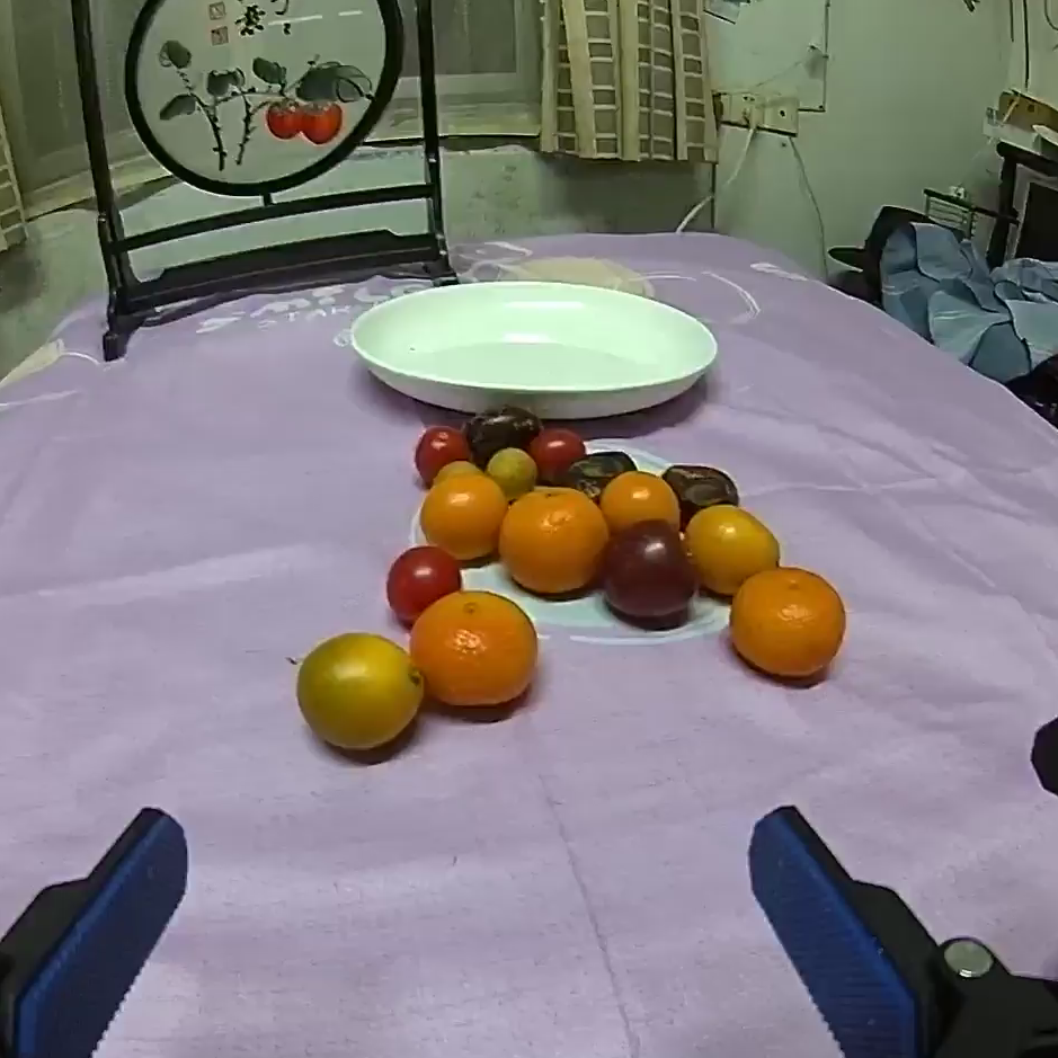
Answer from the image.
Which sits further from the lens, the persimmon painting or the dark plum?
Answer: the persimmon painting
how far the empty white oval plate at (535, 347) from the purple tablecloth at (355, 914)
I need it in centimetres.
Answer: about 42.5 cm
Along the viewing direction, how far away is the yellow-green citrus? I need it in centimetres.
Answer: about 20.5 cm
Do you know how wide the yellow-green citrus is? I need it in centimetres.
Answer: about 3.8 cm
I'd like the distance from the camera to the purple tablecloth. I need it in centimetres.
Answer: about 17.5 cm
